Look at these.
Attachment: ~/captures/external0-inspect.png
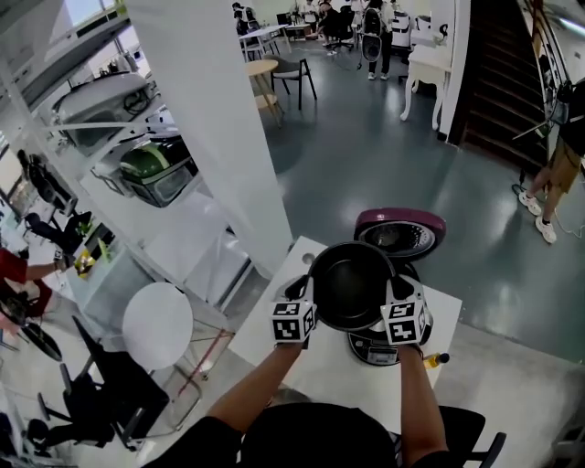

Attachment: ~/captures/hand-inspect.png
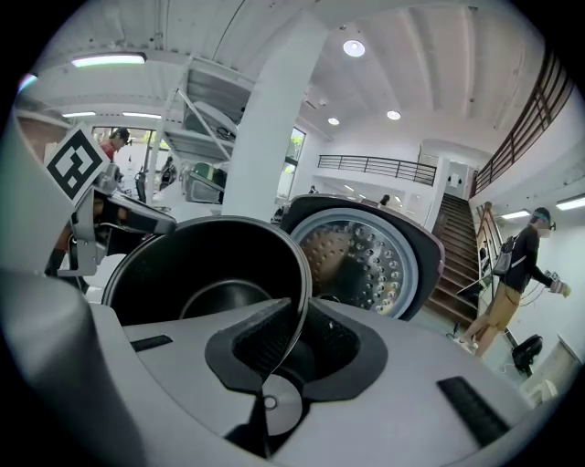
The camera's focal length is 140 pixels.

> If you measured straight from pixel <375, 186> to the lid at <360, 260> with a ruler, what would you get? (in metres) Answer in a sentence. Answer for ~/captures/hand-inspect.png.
I get 6.06 m.
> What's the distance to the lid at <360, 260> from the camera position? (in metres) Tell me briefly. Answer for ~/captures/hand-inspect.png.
0.19 m, roughly.
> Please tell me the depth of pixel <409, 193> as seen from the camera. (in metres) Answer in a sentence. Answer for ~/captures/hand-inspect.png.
The camera is 4.18 m from pixel <409, 193>.
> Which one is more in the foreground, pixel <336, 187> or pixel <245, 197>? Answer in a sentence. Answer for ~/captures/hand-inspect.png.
Pixel <245, 197> is closer to the camera.
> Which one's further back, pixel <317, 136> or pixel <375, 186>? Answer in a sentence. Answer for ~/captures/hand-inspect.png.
I think pixel <317, 136>.
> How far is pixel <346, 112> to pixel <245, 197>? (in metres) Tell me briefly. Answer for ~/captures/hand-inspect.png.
Just about 6.89 m.
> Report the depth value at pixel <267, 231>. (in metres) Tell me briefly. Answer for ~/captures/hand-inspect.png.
Roughly 0.16 m.
